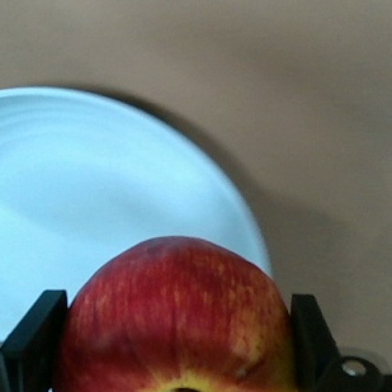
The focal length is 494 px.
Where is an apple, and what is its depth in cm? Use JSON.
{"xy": [174, 330], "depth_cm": 11.9}
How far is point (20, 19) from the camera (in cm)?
22.3
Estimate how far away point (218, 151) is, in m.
0.236
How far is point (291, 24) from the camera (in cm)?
21.4
